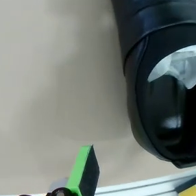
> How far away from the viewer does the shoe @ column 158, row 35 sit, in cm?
16.5 cm.
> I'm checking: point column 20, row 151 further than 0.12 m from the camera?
Yes.
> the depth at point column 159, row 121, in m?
0.206 m.
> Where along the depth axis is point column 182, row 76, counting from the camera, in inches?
7.5 in.
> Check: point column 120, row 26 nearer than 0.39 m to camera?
Yes.
